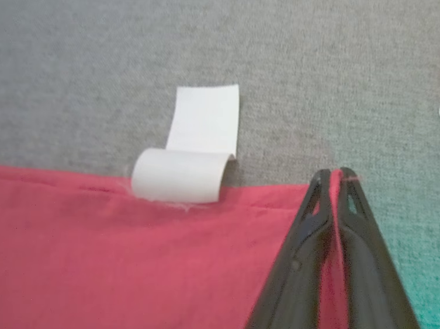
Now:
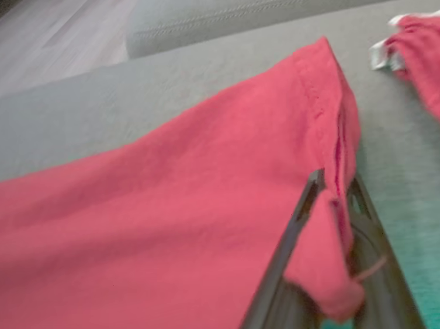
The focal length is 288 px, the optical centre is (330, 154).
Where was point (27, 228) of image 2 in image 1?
out of view
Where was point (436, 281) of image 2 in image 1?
out of view
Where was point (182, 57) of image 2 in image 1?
out of view
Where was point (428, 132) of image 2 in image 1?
out of view
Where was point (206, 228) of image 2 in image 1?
out of view
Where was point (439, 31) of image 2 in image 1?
out of view
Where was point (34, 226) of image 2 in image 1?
out of view
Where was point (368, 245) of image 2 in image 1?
on the gripper
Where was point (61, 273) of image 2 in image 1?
out of view
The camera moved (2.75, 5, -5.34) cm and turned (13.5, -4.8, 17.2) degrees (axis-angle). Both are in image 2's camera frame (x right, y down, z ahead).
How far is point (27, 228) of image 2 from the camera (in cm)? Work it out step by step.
In image 1: out of view, so can't triangulate
Estimated depth ≈ 11.7 cm
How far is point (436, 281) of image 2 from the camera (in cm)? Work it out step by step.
In image 1: out of view, so can't triangulate
Estimated depth ≈ 9.8 cm
